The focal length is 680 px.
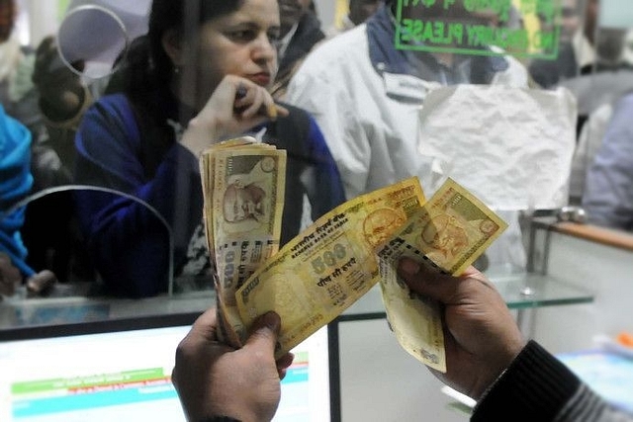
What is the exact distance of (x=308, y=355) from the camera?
0.80 meters

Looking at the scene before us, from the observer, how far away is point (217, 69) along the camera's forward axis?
0.81 m

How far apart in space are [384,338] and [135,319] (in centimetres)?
37

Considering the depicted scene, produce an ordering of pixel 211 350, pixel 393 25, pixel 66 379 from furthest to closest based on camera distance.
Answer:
pixel 393 25 → pixel 66 379 → pixel 211 350

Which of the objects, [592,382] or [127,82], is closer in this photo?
[127,82]

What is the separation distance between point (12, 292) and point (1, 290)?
1cm

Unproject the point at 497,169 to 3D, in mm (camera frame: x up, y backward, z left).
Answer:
(61, -997, -263)

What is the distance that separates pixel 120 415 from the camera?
72 centimetres

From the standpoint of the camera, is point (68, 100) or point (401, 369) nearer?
point (68, 100)

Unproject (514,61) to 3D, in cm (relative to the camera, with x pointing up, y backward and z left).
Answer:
(22, -99, -29)

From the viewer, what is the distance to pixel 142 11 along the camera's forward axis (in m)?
0.77

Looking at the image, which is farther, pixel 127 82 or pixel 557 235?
pixel 557 235

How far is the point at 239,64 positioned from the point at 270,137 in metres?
0.10

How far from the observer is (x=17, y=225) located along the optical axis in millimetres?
759

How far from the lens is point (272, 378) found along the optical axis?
1.78 ft

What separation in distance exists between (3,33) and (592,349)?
93cm

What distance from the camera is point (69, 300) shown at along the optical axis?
0.80m

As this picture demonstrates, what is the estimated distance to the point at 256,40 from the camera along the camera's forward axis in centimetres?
83

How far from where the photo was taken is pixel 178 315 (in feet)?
2.43

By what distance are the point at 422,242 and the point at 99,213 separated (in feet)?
1.27

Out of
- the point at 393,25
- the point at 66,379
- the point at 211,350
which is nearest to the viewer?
the point at 211,350

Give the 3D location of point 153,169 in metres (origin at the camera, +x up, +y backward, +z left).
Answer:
(0.05, -0.81, 0.19)

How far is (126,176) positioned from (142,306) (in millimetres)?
158
